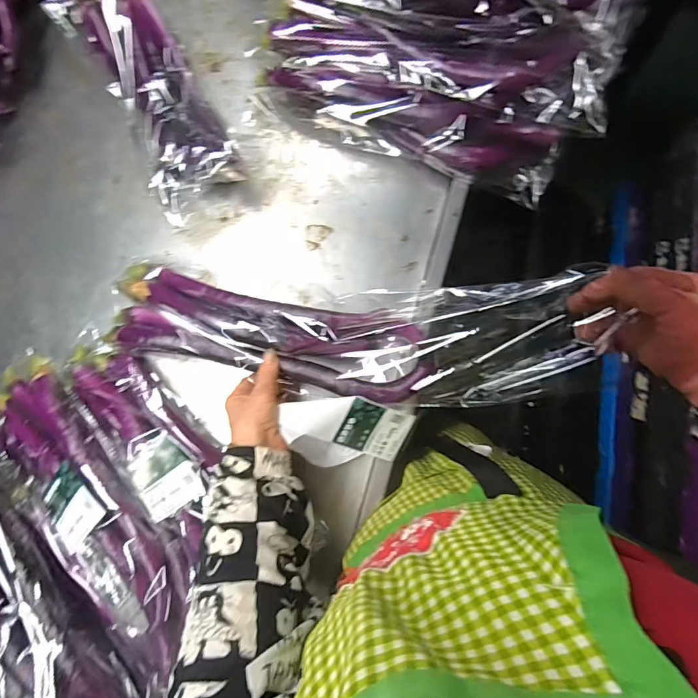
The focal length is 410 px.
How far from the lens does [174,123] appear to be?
498 mm

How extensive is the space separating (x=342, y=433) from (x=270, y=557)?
14.1 centimetres

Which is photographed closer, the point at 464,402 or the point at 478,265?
the point at 464,402

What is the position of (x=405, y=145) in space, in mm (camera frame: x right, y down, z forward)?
(70, -256, 520)

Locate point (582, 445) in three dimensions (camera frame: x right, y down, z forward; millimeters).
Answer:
(460, 192, 830)

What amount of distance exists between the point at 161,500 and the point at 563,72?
63.2cm

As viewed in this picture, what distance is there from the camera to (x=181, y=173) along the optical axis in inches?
18.95

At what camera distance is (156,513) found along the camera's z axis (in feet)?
1.425

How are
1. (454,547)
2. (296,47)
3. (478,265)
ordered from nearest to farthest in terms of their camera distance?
(454,547), (296,47), (478,265)

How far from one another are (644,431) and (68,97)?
988mm

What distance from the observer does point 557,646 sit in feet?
0.616

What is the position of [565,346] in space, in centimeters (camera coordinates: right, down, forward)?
(20.4, -0.2, 39.7)

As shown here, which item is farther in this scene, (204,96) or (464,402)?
(204,96)

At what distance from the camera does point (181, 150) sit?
47.8 centimetres

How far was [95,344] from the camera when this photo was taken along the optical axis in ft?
1.695

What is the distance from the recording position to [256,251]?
0.531m

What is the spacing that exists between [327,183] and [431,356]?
0.271 meters

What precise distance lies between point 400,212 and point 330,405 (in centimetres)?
26.8

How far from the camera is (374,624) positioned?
0.212m

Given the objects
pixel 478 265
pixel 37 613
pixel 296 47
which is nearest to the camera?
pixel 37 613

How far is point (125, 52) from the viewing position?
1.652ft

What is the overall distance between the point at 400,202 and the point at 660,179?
16.40 inches
